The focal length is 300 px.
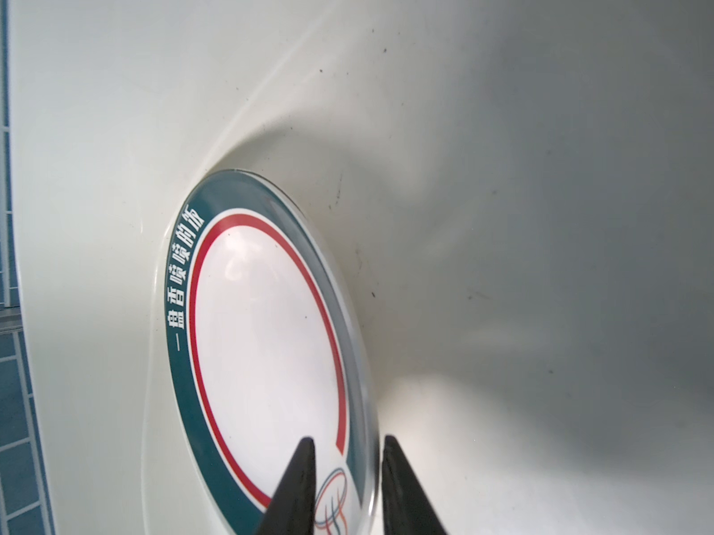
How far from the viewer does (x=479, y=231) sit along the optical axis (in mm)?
93

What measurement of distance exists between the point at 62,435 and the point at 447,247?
262mm

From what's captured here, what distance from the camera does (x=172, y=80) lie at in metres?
0.118

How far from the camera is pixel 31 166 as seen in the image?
136 millimetres

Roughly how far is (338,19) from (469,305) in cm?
9.5

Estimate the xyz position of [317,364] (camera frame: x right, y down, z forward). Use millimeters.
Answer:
(-17, 38, 122)

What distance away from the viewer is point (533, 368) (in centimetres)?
8.6

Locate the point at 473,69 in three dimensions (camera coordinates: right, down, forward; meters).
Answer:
(0.032, -0.051, 0.088)

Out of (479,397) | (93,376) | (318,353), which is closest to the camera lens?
(479,397)

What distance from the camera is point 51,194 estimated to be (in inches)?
5.92

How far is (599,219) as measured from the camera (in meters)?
0.076

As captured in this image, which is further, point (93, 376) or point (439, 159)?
point (93, 376)

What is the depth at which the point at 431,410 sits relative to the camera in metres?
0.107

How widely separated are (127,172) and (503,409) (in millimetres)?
197

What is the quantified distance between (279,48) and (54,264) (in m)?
0.184

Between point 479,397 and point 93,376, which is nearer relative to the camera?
point 479,397

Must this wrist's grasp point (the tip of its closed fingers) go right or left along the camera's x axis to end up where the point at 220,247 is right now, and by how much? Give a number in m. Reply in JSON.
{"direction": "left", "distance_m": 0.064}

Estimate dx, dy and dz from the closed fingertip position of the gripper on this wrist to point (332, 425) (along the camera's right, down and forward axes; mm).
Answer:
(-4, 4, 24)

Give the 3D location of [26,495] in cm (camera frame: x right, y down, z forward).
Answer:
(-50.9, 32.7, 42.3)

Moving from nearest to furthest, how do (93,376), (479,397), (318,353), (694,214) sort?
(694,214)
(479,397)
(318,353)
(93,376)

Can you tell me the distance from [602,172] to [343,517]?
4.93 inches

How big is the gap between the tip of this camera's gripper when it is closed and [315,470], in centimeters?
1.0

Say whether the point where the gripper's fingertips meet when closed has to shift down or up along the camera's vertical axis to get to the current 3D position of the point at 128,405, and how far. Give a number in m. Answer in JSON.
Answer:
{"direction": "down", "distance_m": 0.041}

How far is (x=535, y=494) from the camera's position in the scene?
0.087 m

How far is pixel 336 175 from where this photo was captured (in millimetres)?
122

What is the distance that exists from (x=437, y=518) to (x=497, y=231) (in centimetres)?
6.9

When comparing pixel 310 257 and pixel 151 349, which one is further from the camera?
pixel 151 349
